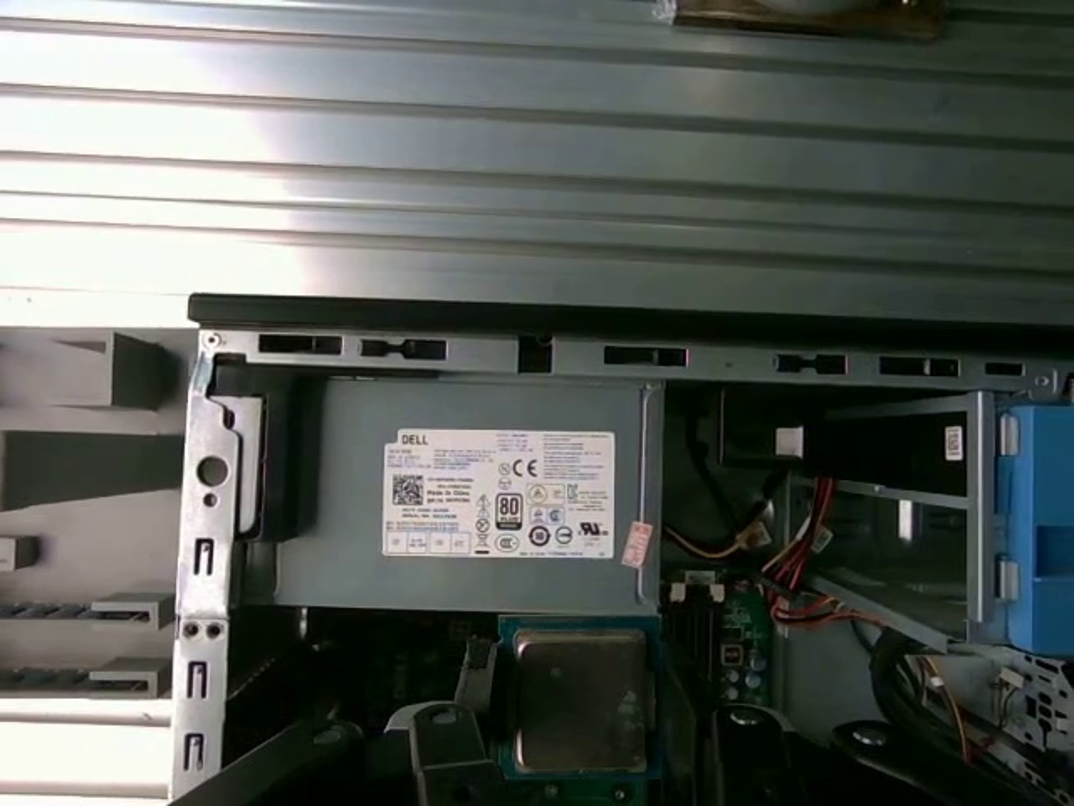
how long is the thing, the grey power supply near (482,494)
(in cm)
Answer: roughly 11.4cm
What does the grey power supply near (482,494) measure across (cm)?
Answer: roughly 7.7cm
